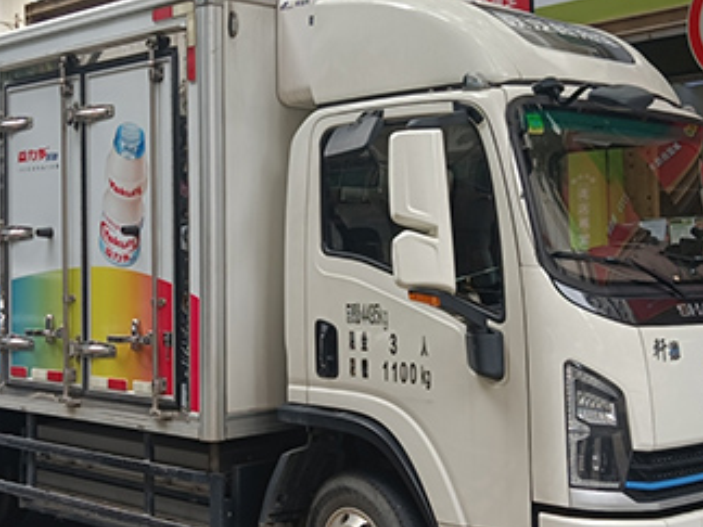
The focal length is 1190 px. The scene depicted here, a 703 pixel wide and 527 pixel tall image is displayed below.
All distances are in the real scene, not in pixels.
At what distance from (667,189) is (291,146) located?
5.49 feet

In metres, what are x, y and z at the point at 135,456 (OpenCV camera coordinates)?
(-1.07, 0.95, 5.90)

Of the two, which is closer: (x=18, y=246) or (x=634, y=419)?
(x=634, y=419)

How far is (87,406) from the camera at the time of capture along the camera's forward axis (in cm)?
602

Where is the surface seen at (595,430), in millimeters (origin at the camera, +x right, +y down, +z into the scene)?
(896, 613, 4381)

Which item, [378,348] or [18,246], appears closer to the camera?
[378,348]

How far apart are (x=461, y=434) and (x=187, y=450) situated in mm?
1522

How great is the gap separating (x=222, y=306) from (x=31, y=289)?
60.1 inches

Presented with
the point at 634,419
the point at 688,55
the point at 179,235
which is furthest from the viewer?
the point at 688,55

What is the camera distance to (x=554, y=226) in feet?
14.9

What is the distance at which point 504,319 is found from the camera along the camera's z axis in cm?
451

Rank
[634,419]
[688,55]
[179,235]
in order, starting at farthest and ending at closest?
[688,55] → [179,235] → [634,419]

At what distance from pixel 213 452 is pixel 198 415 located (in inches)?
8.4

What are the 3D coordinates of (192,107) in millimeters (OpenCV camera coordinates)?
(-723, -708, 5377)

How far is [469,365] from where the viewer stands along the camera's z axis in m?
4.57

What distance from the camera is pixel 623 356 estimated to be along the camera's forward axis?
14.3ft

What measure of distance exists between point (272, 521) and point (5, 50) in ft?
10.2

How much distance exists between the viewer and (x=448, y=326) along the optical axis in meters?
4.68

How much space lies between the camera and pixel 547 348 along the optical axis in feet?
14.4

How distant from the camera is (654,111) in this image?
17.0 feet

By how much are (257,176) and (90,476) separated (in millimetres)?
1905

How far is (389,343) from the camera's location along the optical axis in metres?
4.91

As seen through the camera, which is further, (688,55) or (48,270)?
(688,55)
